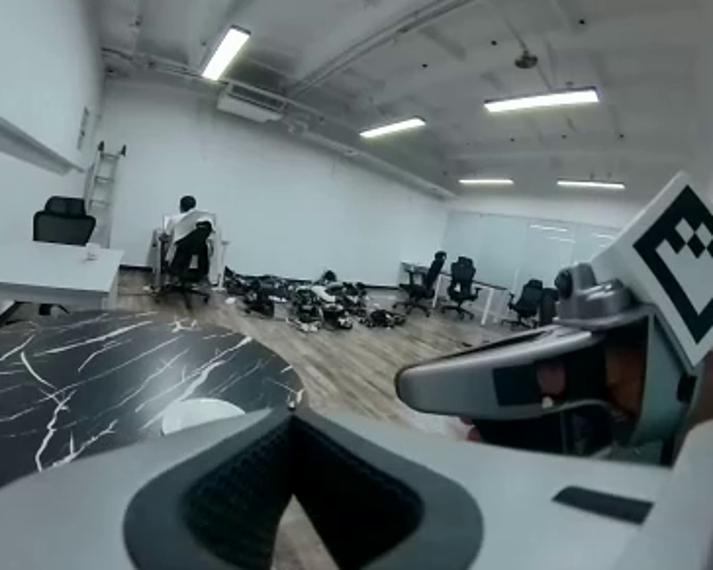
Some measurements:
Question: Distance of the spot at (16,279) from the lens?
Answer: In this image, the depth of the spot at (16,279) is roughly 0.60 metres.

Question: Of the seated person at (183,234) and the plate at (194,414), which sits deeper in the scene?
Answer: Comparing the plate at (194,414) and the seated person at (183,234), the more distant object is the seated person.

Question: Which one is more distant from the lens: the spot at (145,357) or the spot at (194,77)?
Answer: Of the spot at (145,357) and the spot at (194,77), the one with the larger depth is the spot at (194,77).

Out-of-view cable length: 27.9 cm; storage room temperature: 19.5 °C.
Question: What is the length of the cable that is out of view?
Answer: The out-of-view cable is 27.9 cm long.

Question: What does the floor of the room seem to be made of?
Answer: The floor seems to be made of wood or wood-look planks.

Question: Checking: how far is the spot at (553,194) from my camera right now?
Answer: Seen from the camera, the spot at (553,194) lies at a depth of 5.71 metres.

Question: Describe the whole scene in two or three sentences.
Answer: This is a large, mostly white office-like room seen past parts of a gripper in the foreground. A dark round table with white veins is nearby, and a person is at a desk near the far wall. A heap of mostly dark items lies on the floor, with several black chairs around the room.

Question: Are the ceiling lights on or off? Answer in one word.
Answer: On

